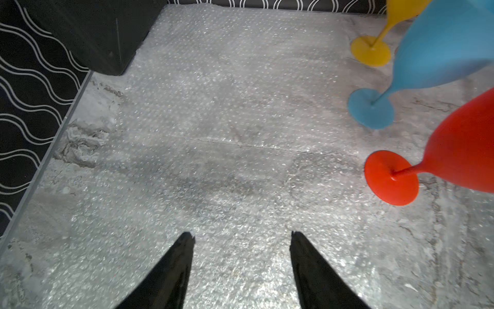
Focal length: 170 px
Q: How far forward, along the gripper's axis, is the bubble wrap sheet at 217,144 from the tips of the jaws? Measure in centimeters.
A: about 19.0 cm
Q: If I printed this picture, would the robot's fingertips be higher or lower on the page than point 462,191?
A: lower
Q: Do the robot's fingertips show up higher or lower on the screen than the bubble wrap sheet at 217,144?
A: lower
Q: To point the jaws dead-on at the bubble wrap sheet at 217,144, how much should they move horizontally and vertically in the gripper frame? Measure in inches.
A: left: 1.7 in and down: 1.3 in
